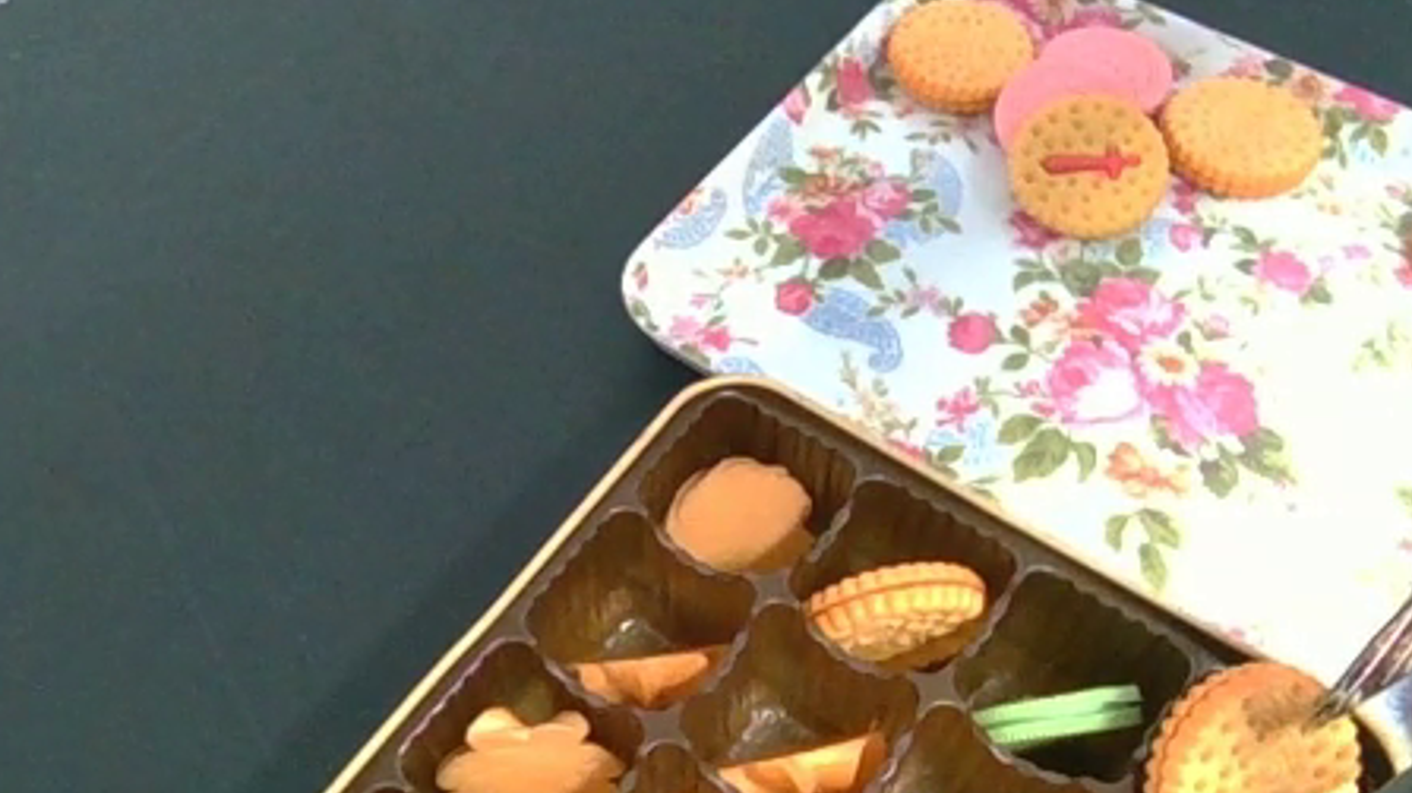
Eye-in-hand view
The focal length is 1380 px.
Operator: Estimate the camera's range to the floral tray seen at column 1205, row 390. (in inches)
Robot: About 15.4 in.
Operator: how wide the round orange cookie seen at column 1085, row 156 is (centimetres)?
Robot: About 4.8 cm.
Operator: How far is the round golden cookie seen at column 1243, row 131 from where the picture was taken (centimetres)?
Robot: About 42.6 cm.
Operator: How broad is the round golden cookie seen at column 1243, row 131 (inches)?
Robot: About 1.9 in.
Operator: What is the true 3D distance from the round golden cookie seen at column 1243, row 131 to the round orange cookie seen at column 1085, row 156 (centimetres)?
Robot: About 5.4 cm.
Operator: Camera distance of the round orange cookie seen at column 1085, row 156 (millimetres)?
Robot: About 419 mm.
